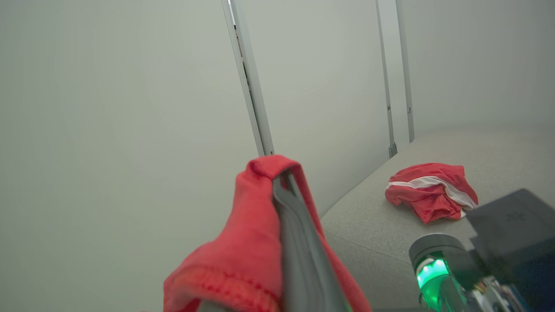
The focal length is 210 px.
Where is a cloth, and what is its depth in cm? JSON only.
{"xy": [428, 186], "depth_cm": 45.5}
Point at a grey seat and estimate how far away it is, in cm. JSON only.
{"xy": [505, 156], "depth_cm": 63.2}
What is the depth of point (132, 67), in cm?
49.6
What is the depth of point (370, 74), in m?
1.246
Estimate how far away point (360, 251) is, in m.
0.470
